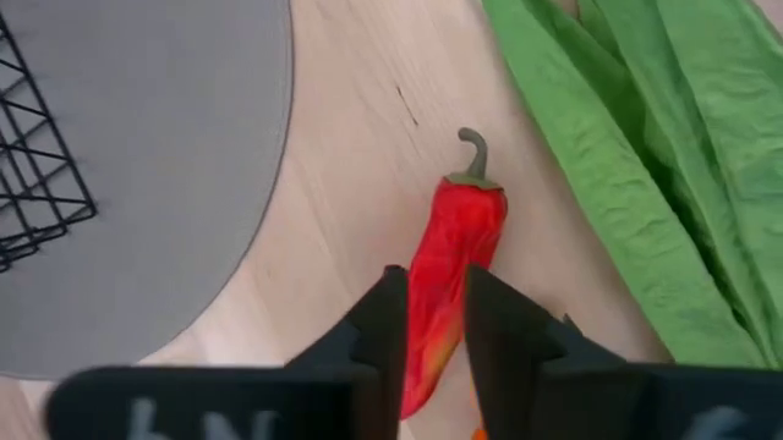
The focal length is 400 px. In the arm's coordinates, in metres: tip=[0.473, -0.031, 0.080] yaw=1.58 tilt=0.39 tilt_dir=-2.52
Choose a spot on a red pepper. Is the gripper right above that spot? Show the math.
Red pepper: at (455, 245)
Spot straight below the gripper: (445, 262)
Gap right in the picture ≈ 0.004 m
Gap up in the picture ≈ 0.007 m
Picture right, in the arm's axes = (cos(yaw), sin(yaw)) = (cos(1.58), sin(1.58)) = (-0.009, 1.000)
Picture up, in the arm's axes = (-sin(yaw), cos(yaw)) = (-1.000, -0.009)
Move = gap right × picture right + gap up × picture up = 0.004 × (-0.009, 1.000) + 0.007 × (-1.000, -0.009) = (-0.007, 0.004) m
New position = tip + move = (0.473, -0.031) + (-0.007, 0.004) = (0.466, -0.027) m
Length of the move = √((-0.007)² + 0.004²) = 0.008 m
Lined up (within 0.02 m)? 0.008 < 0.02, so yes
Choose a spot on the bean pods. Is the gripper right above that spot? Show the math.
Bean pods: at (636, 183)
Spot straight below the gripper: (445, 262)
Gap right in the picture ≈ 0.066 m
Gap up in the picture ≈ 0.029 m
Picture right, in the arm's axes = (cos(yaw), sin(yaw)) = (cos(1.58), sin(1.58)) = (-0.009, 1.000)
Picture up, in the arm's axes = (-sin(yaw), cos(yaw)) = (-1.000, -0.009)
Move = gap right × picture right + gap up × picture up = 0.066 × (-0.009, 1.000) + 0.029 × (-1.000, -0.009) = (-0.030, 0.066) m
New position = tip + move = (0.473, -0.031) + (-0.030, 0.066) = (0.443, 0.035) m
Length of the move = √((-0.030)² + 0.066²) = 0.072 m
Lined up (within 0.02 m)? 0.072 ≥ 0.02, so no
